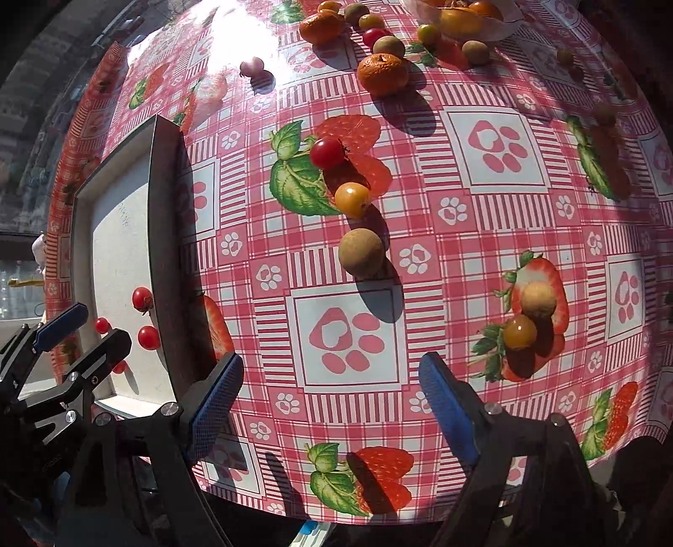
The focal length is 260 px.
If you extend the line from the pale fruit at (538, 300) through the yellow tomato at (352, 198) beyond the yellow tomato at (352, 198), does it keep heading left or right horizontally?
Left
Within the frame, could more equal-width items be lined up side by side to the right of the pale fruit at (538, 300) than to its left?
No
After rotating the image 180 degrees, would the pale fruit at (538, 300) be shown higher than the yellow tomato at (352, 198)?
Yes
